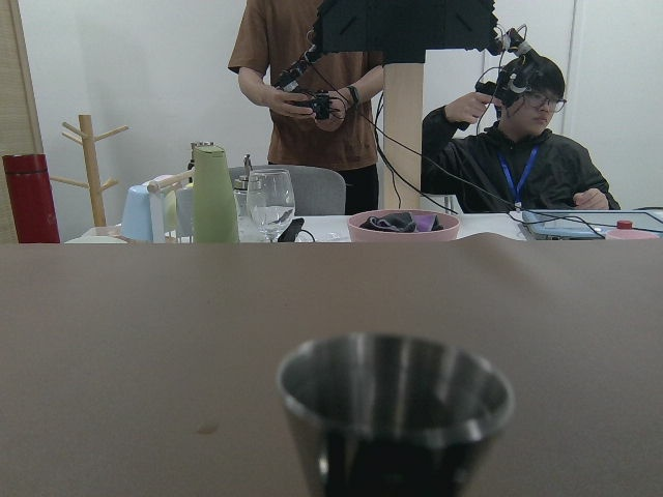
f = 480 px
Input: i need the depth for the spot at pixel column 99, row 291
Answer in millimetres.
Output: 514
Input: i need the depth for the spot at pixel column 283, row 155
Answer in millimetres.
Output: 1684
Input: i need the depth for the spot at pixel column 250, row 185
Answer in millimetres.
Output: 752
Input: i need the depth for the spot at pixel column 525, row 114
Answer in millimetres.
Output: 1545
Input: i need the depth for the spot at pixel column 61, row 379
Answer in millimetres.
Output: 341
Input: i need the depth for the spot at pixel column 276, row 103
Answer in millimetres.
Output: 1464
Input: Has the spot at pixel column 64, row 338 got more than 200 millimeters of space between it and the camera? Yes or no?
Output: yes
